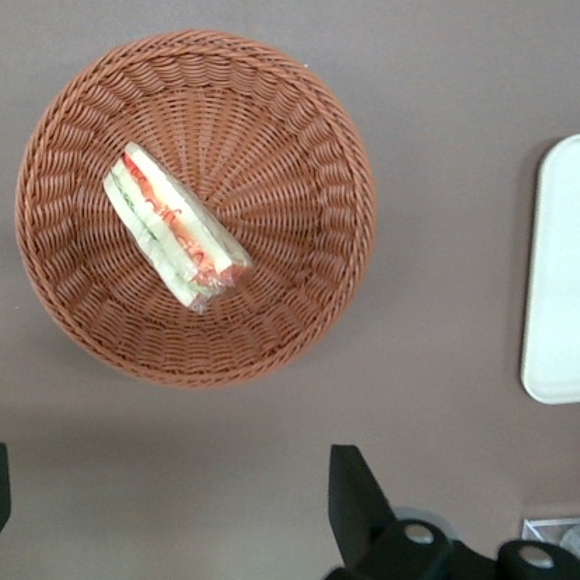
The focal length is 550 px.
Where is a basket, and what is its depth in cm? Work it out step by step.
Position in the image: (321, 116)
Edges: (16, 208), (373, 208)
Apparent size = 373 − 16 = 357 px
Physical size ≈ 28.8 cm
Distance from the camera = focal length × physical size ÷ apparent size = 550 × 28.8 ÷ 357 = 44.4 cm
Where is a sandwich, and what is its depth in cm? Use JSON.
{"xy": [175, 229], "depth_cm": 39.8}
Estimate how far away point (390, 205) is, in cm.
49.8
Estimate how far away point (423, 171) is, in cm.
49.1
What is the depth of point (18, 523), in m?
0.58
